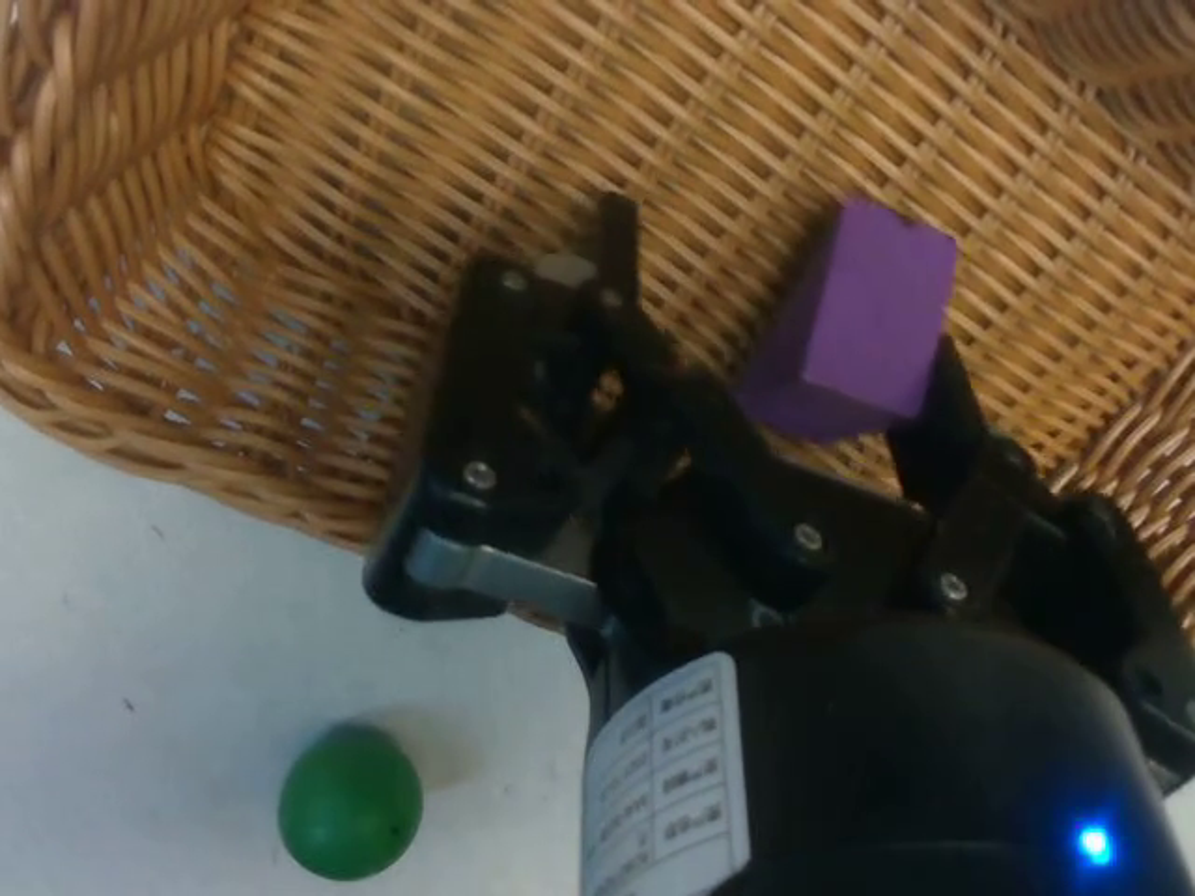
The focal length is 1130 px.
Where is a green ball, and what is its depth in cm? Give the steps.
Pixel: (350, 807)
Endpoints: (301, 756), (400, 855)
Span in pixels = sqrt((400 - 301)**2 + (855 - 756)**2) = 140 px
True span ~ 4.4 cm
Distance = focal length * true span / span in pixels = 1130 * 4.4 / 140 = 35.5 cm
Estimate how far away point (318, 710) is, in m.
0.361
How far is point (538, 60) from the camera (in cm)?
24.4
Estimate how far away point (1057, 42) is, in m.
0.252
